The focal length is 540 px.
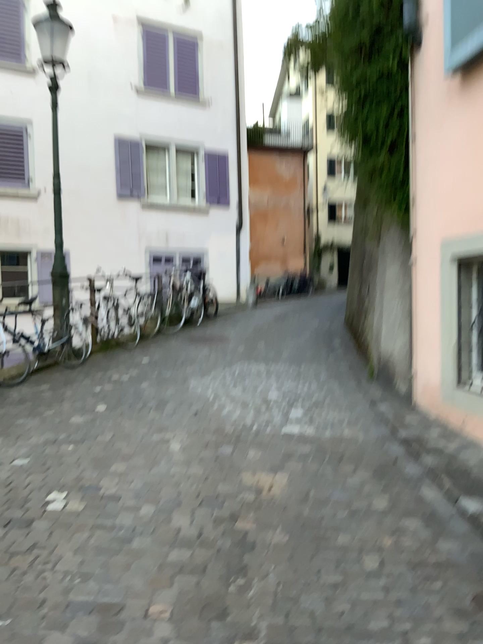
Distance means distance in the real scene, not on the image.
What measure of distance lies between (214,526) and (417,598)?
98 centimetres

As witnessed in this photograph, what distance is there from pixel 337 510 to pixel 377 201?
288 centimetres

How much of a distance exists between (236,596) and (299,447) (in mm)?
1661

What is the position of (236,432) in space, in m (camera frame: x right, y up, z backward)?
(-0.03, -0.87, -3.98)

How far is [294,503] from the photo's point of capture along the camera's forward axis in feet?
9.46

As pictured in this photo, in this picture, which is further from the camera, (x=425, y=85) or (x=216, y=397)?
(x=216, y=397)

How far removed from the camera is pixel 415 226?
4.23 m

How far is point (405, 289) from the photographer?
15.3ft

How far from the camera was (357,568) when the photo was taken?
2.29m

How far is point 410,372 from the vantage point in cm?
450

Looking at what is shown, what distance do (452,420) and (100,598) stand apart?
8.98 feet

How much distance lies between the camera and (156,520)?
2650 mm

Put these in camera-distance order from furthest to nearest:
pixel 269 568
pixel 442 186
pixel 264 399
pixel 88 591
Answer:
1. pixel 264 399
2. pixel 442 186
3. pixel 269 568
4. pixel 88 591

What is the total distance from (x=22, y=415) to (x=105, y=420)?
2.31ft

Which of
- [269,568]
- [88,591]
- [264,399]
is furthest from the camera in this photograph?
[264,399]

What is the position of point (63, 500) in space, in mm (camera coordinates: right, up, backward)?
(-938, -980, -2840)

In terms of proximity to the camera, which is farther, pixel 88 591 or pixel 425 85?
pixel 425 85

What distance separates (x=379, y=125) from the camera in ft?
15.4

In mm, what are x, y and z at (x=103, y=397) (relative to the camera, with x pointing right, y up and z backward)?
(-1246, -749, -4879)

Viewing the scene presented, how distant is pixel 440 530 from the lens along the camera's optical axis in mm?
2617

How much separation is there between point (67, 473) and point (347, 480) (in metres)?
1.66

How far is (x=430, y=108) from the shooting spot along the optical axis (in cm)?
400
